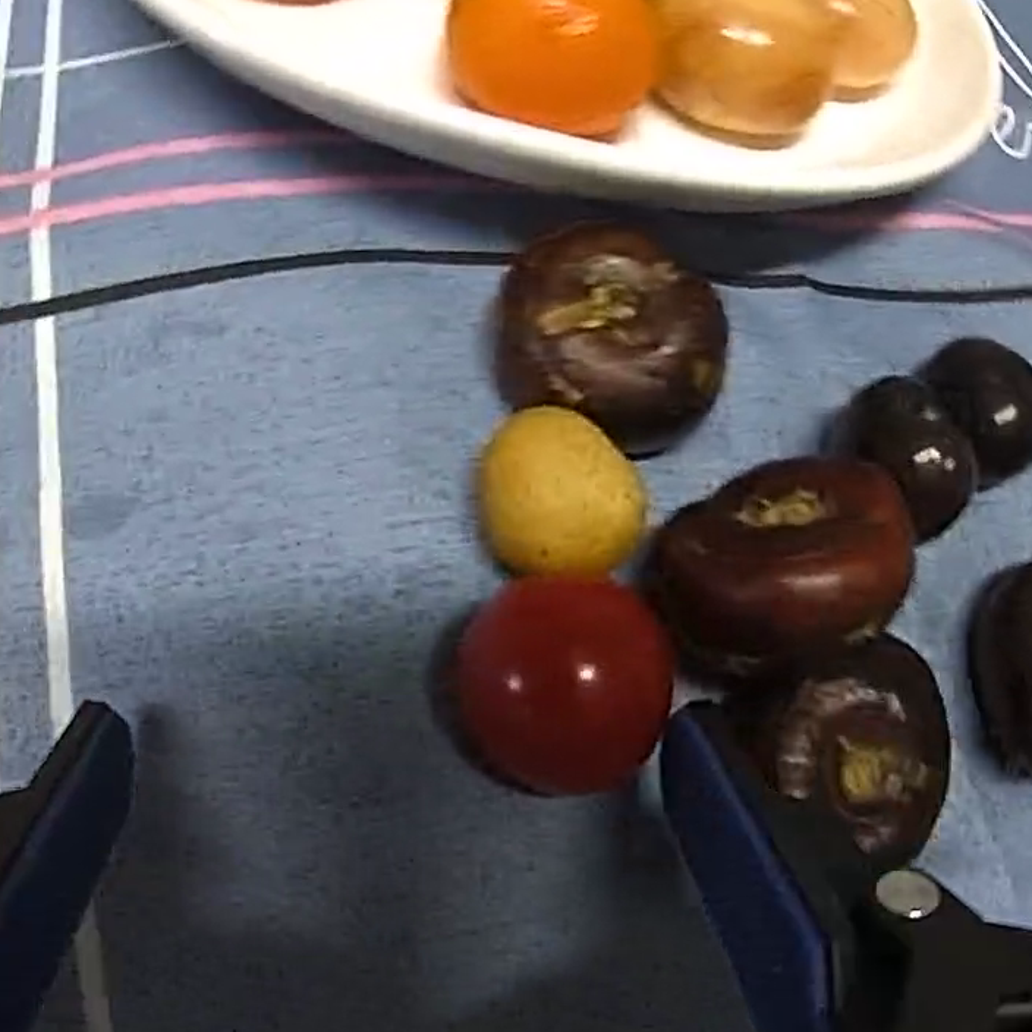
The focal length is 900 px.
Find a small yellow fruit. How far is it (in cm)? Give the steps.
Position in the image: (562, 502)
Endpoints: (478, 491), (644, 491)
Apparent size = 644 − 478 = 166 px
Real size ≈ 2.5 cm
Distance from the camera = focal length × real size / apparent size = 900 × 2.5 / 166 = 13.6 cm
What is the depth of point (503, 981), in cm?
11.7
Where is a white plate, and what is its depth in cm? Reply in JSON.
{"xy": [937, 118], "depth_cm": 18.1}
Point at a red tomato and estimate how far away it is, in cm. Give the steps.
Position in the image: (562, 667)
Endpoints: (455, 686), (672, 686)
Apparent size = 672 − 455 = 217 px
Real size ≈ 3.0 cm
Distance from the camera = focal length × real size / apparent size = 900 × 3.0 / 217 = 12.4 cm
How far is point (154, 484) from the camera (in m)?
0.15
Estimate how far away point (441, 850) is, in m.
0.13
